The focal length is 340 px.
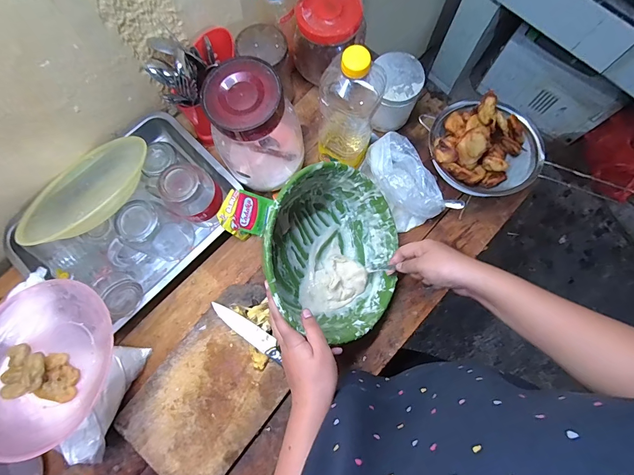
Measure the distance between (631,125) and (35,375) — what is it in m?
1.704

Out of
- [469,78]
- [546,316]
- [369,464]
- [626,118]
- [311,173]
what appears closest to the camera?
[369,464]

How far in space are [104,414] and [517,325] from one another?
1.811 ft

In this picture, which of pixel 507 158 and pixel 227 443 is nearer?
pixel 227 443

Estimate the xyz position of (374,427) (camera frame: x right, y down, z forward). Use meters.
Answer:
(0.058, 0.192, 0.345)

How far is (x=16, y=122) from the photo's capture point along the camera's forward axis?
463 millimetres

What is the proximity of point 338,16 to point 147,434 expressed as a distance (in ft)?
2.290

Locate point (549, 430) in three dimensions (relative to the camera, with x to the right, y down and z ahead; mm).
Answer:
(149, 124, 220)

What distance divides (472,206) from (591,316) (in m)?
0.287

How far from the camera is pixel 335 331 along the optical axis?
18.57 inches

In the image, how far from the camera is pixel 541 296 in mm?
363

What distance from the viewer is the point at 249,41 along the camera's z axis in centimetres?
53.3

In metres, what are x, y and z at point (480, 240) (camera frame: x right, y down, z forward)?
(0.278, 0.005, 0.579)

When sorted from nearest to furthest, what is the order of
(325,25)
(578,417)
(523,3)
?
(578,417)
(325,25)
(523,3)

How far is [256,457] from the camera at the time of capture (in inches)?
19.91

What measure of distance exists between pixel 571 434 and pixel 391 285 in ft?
1.068

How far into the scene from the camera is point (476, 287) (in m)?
0.402

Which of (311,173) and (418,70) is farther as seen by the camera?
(418,70)

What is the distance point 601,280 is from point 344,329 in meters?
1.325

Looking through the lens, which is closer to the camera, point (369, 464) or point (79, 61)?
point (369, 464)

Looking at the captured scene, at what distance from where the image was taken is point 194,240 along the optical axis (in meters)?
0.598

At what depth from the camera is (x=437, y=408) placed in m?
0.321

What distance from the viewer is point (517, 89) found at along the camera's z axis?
4.392 ft
